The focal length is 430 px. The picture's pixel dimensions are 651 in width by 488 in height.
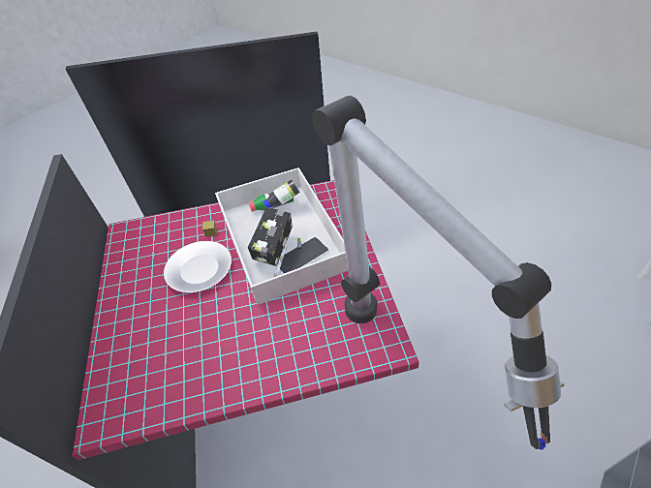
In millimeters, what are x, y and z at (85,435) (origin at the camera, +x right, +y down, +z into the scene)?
(-488, 390, 913)

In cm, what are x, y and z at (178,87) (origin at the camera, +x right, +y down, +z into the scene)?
(-46.6, -49.8, 140.7)

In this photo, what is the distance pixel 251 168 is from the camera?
1.688 meters

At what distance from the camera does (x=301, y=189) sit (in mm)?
1380

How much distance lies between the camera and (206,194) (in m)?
1.729

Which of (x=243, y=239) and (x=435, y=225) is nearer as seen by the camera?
(x=435, y=225)

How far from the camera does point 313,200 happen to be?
50.43 inches

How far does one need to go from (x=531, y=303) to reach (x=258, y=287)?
0.635 metres

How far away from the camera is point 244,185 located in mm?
1301

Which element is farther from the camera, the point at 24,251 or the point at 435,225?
the point at 24,251

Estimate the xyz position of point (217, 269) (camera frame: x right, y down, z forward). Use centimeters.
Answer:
(-28.9, 6.9, 117.9)

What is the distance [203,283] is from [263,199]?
303 mm

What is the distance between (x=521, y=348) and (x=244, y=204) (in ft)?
3.062

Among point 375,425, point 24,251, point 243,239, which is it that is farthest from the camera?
point 375,425

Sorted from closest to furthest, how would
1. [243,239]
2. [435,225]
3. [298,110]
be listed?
[435,225] < [243,239] < [298,110]

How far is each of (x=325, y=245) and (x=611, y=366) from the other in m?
1.484

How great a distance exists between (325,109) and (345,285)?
0.421m

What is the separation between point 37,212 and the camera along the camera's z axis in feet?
3.317

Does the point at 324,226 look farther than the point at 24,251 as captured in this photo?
Yes

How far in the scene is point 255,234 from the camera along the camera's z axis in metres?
1.128

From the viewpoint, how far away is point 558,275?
215.2 cm

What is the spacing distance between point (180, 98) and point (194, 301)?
27.85 inches

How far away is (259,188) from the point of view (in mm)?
1328
